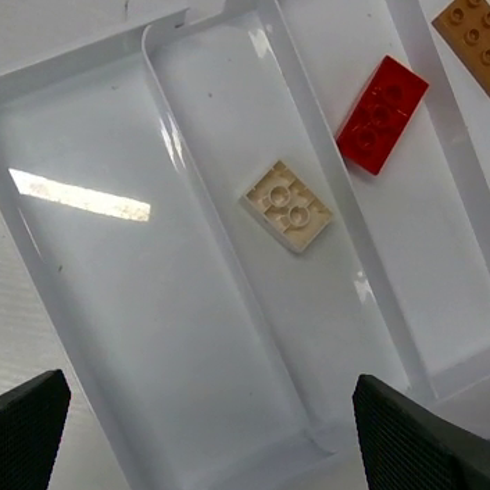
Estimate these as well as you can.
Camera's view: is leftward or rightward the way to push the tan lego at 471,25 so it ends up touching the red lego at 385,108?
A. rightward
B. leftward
B.
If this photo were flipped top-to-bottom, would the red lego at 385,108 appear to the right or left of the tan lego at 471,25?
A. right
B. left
B.
